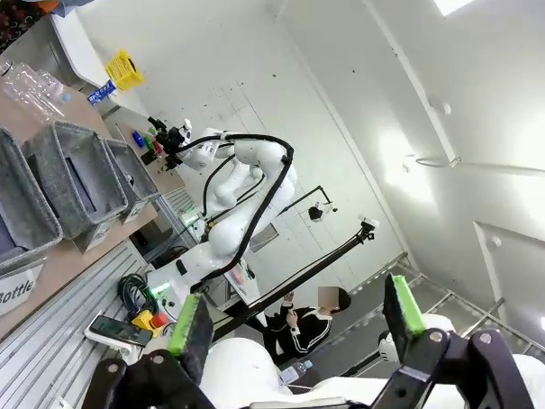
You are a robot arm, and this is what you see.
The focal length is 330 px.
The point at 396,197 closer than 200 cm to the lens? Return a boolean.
False
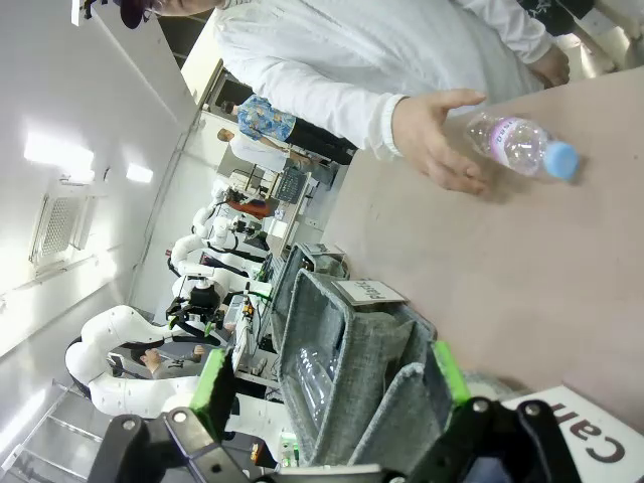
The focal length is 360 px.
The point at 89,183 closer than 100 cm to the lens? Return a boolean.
False
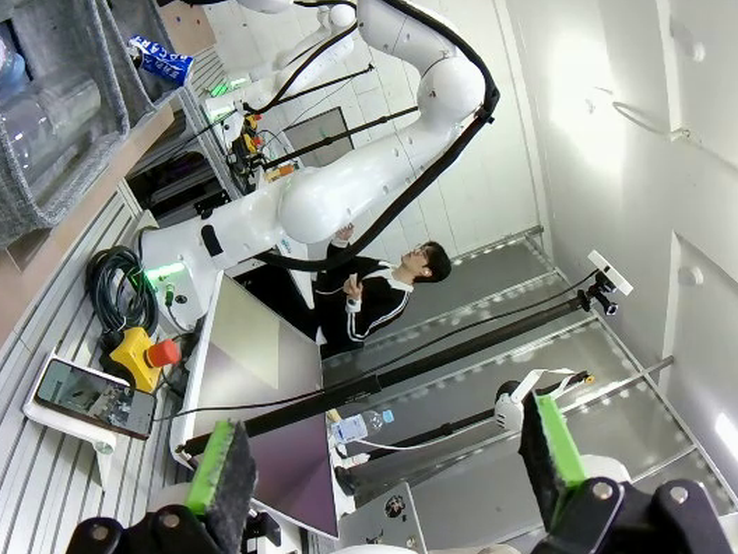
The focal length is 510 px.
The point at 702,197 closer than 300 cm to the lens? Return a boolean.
True
